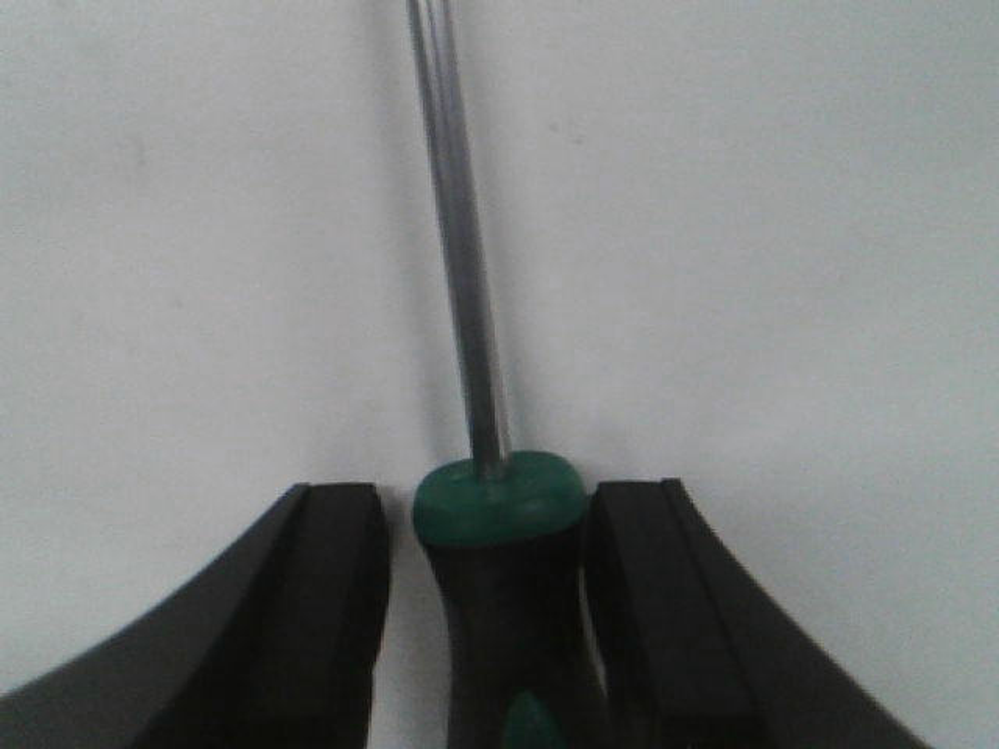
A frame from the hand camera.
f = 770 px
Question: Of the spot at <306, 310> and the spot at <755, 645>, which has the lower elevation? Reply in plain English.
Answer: The spot at <306, 310> is lower.

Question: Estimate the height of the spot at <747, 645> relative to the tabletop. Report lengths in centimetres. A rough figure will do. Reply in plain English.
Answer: It's 6cm up.

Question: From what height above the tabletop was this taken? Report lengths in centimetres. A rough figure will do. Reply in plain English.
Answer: It's 13cm up.

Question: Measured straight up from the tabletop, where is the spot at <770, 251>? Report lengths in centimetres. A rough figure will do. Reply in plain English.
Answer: It's 0cm up.

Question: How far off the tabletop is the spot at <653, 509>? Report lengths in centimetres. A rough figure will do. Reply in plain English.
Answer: It's 3cm up.

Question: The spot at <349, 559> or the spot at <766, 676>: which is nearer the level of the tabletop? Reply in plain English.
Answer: The spot at <349, 559> is lower.

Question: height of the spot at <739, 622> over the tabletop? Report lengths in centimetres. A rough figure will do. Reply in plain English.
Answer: It's 5cm up.

